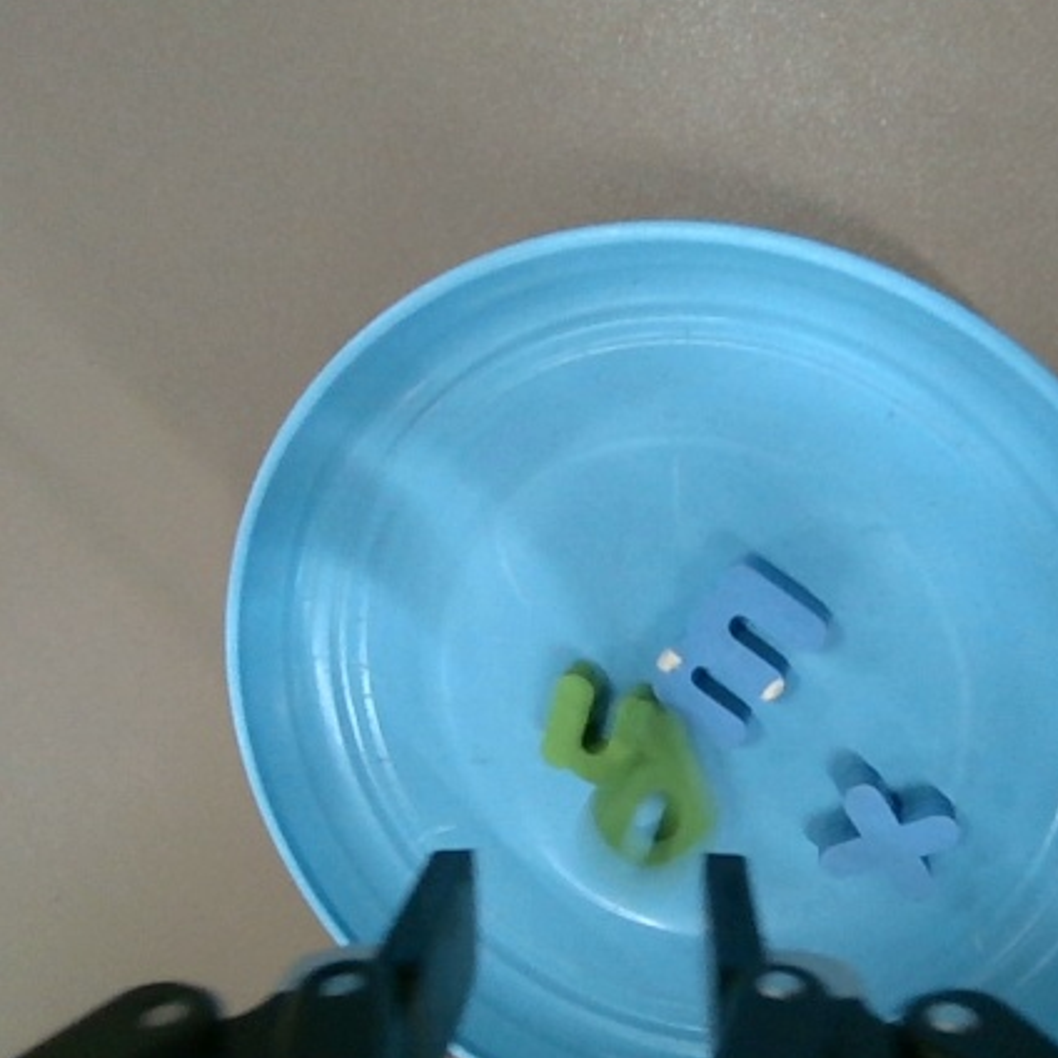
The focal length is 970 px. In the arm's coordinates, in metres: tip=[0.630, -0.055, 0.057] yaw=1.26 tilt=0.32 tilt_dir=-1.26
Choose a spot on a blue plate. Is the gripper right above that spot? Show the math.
Blue plate: at (527, 467)
Going straight down, the gripper lands at: (662, 792)
Offset right in the image ≈ -0.027 m
Offset up in the image ≈ 0.071 m
Image right, in the arm's axes = (cos(yaw), sin(yaw)) = (cos(1.26), sin(1.26)) = (0.306, 0.952)
Image up, in the arm's axes = (-sin(yaw), cos(yaw)) = (-0.952, 0.306)
Move = offset right × image right + offset up × image up = -0.027 × (0.306, 0.952) + 0.071 × (-0.952, 0.306) = (-0.076, -0.004) m
Goal = tip + move = (0.630, -0.055) + (-0.076, -0.004) = (0.554, -0.059) m
Length of the move = √((-0.076)² + (-0.004)²) = 0.076 m
Lined up (within 0.02 m)? 0.076 ≥ 0.02, so no
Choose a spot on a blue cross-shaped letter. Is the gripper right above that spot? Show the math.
Blue cross-shaped letter: at (894, 842)
Going straight down, the gripper lands at: (662, 792)
Offset right in the image ≈ 0.051 m
Offset up in the image ≈ -0.005 m
Image right, in the arm's axes = (cos(yaw), sin(yaw)) = (cos(1.26), sin(1.26)) = (0.306, 0.952)
Image up, in the arm's axes = (-sin(yaw), cos(yaw)) = (-0.952, 0.306)
Move = offset right × image right + offset up × image up = 0.051 × (0.306, 0.952) + (-0.005) × (-0.952, 0.306) = (0.020, 0.047) m
Goal = tip + move = (0.630, -0.055) + (0.020, 0.047) = (0.650, -0.008) m
Length of the move = √(0.020² + 0.047²) = 0.051 m
Lined up (within 0.02 m)? 0.051 ≥ 0.02, so no
